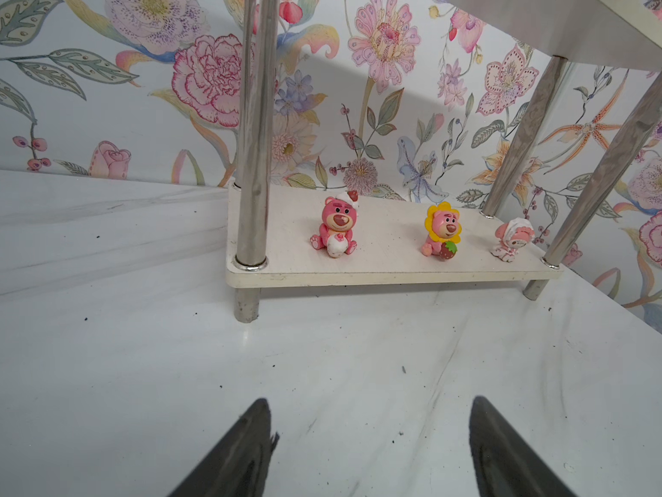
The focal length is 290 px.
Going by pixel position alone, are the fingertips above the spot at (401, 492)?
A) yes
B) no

A

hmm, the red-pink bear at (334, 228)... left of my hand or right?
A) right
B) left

B

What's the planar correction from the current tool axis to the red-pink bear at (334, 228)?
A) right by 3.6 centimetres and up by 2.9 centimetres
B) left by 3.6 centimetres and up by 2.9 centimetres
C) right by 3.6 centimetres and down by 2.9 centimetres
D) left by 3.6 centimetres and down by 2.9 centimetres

D

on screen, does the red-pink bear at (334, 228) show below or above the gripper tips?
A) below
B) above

B

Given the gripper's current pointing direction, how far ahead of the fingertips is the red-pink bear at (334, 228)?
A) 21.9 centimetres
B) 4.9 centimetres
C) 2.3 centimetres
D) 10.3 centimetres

A

